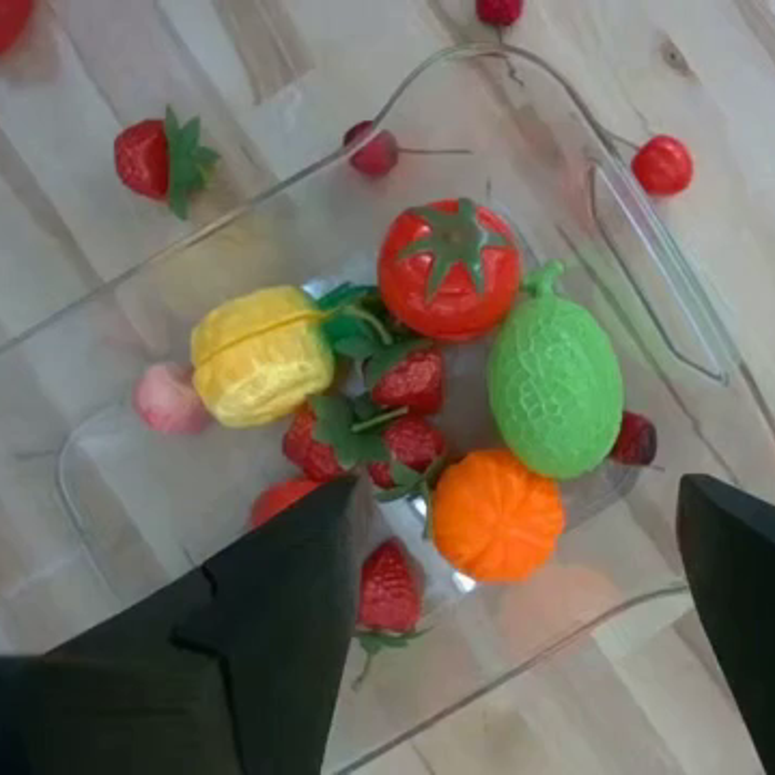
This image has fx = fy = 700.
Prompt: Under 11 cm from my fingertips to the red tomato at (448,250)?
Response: Nope

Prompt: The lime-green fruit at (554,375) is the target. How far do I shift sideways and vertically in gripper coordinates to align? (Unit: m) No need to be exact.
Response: 0.02 m to the right, then 0.03 m down

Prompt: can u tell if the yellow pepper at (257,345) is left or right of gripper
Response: Left

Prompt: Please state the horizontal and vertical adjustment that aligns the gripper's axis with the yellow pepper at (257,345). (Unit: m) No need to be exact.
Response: 0.09 m to the left, then 0.02 m down

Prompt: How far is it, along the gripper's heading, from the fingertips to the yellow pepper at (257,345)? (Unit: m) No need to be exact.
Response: 0.15 m

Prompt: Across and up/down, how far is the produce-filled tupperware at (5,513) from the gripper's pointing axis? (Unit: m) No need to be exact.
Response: 0.21 m to the left, then 0.10 m down

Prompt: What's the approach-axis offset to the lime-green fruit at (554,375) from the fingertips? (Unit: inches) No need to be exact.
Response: 6 in

